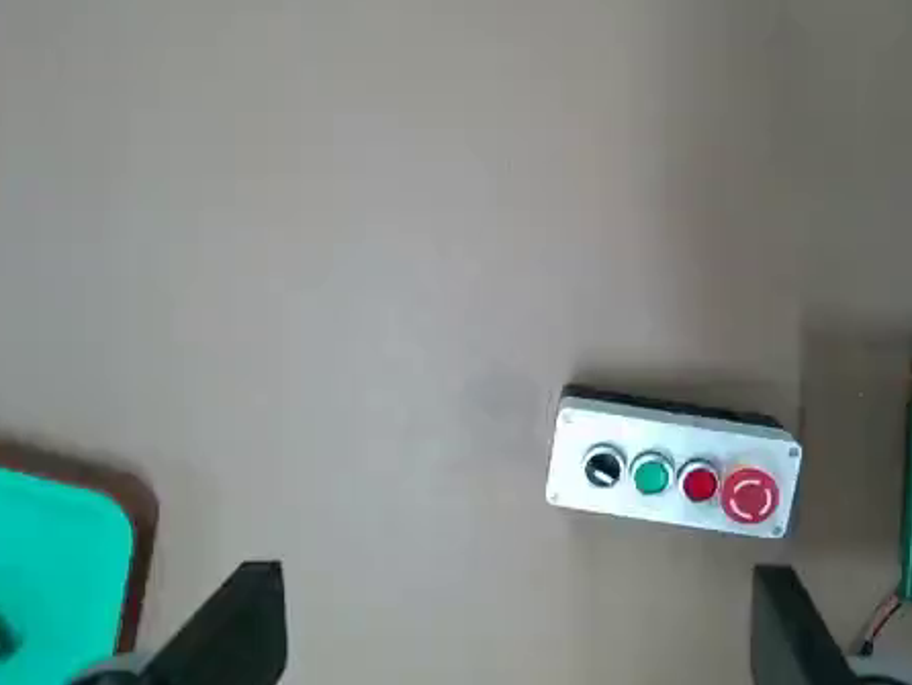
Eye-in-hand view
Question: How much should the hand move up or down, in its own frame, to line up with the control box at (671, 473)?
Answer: down 102mm

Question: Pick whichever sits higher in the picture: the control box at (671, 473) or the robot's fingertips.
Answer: the control box at (671, 473)

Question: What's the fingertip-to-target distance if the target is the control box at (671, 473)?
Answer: 396mm

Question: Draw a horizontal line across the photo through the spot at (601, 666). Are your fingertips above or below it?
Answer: above

